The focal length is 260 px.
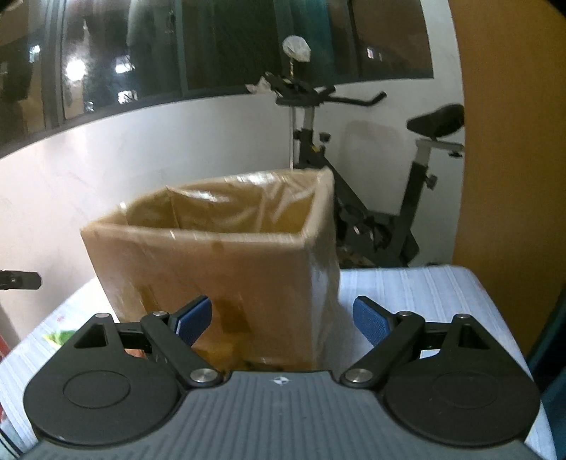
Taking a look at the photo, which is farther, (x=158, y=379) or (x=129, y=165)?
(x=129, y=165)

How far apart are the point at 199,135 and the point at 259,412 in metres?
1.34

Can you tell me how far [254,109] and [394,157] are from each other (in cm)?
80.0

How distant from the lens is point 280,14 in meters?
1.34

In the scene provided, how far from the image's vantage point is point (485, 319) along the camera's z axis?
0.31 m

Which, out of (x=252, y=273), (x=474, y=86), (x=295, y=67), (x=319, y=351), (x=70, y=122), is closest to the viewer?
(x=252, y=273)

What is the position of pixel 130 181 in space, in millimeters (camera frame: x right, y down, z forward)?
(-689, -246, 1046)

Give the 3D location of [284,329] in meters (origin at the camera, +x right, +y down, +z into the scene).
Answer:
(0.003, 0.080, 0.217)

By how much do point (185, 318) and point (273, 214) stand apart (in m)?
0.29

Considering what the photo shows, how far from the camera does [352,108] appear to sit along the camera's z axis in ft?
3.94

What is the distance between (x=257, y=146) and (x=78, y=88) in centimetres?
105.7

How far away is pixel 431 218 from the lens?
105.6 centimetres

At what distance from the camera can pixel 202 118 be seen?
47.05 inches

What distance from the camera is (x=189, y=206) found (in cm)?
41.7

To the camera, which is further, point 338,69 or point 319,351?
point 338,69

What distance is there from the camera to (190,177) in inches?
48.61

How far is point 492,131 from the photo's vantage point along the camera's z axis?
0.35 m

